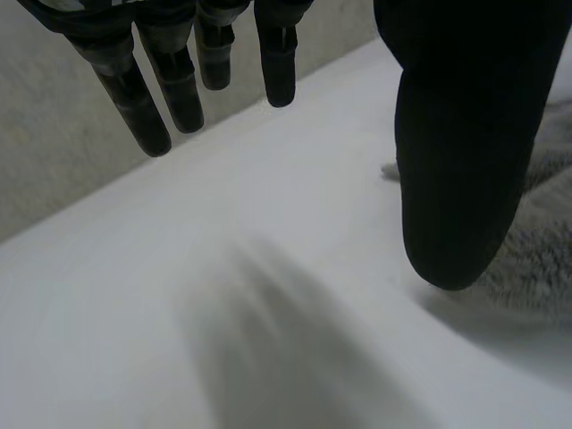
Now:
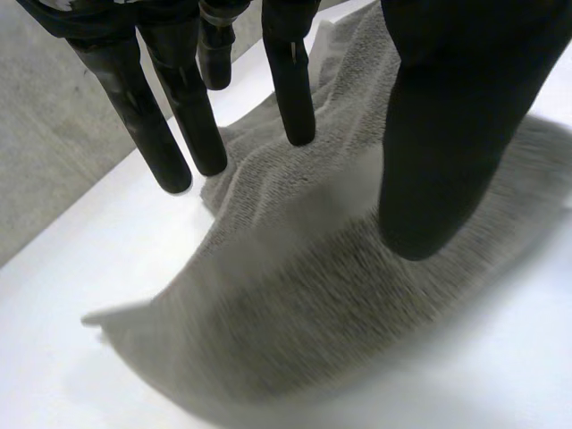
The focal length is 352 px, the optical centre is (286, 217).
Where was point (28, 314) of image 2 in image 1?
[119, 230]
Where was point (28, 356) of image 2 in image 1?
[109, 267]
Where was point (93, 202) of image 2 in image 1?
[200, 146]
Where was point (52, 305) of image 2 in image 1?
[139, 229]
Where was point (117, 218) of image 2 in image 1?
[215, 168]
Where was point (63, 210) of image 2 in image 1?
[173, 146]
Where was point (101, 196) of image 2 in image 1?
[208, 142]
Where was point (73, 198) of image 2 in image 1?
[184, 138]
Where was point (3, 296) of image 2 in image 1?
[106, 206]
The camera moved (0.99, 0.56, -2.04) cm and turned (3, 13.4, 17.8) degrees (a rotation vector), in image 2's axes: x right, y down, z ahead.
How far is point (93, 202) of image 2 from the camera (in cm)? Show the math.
Match in image 1: (200, 146)
Lens distortion: small
Without the rotation = (200, 146) rotated by (-3, -13.4, -17.8) degrees = (91, 205)
Shift in y = 205 - 202 = 3 px, too small to triangulate
Estimated depth ≈ 62.6 cm
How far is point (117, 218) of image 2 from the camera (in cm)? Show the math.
Match in image 1: (215, 168)
Lens distortion: small
Without the rotation = (215, 168) rotated by (-3, -13.4, -17.8) degrees = (115, 222)
Shift in y = 222 - 218 = 4 px, too small to triangulate
Estimated depth ≈ 51.3 cm
